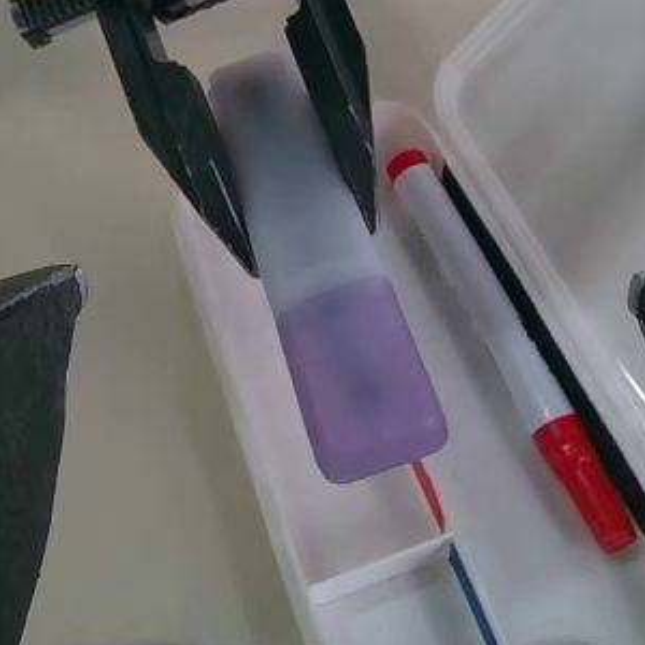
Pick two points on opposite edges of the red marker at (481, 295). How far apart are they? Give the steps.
Physical size ≈ 12.7 cm
Edges: (403, 154), (623, 548)
Size in pixels = sqrt((623 - 403)^2 + (548 - 154)^2) = 451 px
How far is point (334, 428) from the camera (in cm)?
17.2
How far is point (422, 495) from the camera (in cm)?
21.1
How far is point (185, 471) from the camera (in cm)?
21.9
